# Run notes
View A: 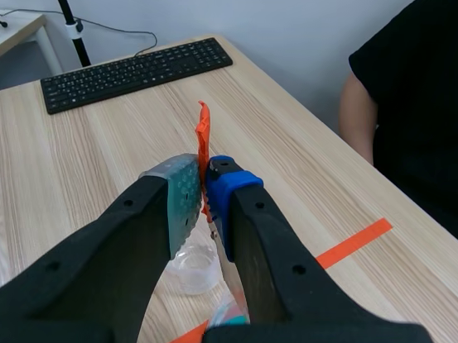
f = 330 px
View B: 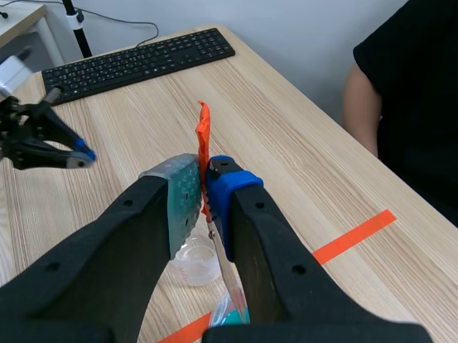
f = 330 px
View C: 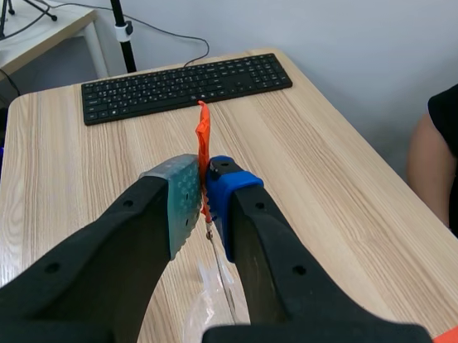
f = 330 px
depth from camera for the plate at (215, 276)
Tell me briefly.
About 419 mm from the camera.
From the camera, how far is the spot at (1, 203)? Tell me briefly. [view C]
Looks like 488 mm.
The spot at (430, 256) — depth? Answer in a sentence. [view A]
It's 453 mm away.
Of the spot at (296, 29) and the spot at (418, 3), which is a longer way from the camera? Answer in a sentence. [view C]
The spot at (296, 29) is further away.
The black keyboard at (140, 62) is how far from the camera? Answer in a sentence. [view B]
The black keyboard at (140, 62) sits about 723 mm away.
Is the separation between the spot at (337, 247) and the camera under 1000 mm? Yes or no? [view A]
yes
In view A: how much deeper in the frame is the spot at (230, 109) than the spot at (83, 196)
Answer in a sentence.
It's 141 mm deeper.
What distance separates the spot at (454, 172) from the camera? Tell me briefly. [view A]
Maybe 572 mm.
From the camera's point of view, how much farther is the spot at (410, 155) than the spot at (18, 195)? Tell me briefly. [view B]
114 mm more distance.
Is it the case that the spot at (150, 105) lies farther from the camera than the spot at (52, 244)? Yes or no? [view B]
yes
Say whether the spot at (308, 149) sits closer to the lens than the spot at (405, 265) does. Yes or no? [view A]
no
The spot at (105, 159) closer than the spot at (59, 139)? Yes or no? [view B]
no
